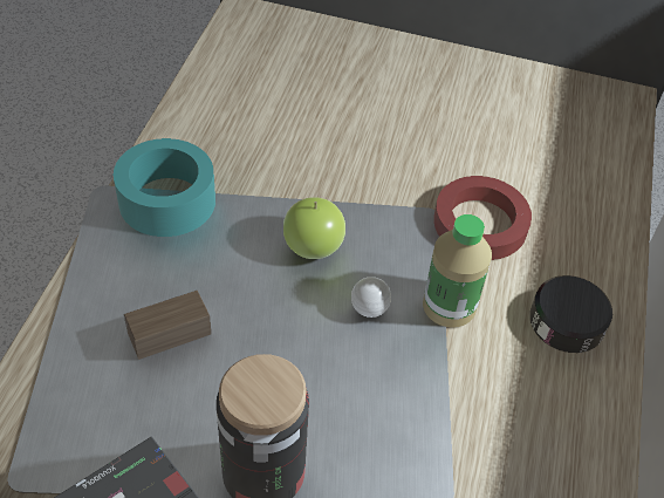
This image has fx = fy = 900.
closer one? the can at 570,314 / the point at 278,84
the can at 570,314
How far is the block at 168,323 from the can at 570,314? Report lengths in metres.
about 0.417 m
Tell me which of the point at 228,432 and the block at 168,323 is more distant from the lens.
the block at 168,323
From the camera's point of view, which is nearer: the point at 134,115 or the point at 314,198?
the point at 314,198
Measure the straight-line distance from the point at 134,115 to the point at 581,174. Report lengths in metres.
about 1.409 m
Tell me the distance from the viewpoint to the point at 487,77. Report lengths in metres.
about 1.250 m
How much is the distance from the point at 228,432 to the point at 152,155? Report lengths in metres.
about 0.430 m
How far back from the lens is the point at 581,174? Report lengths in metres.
about 1.136 m
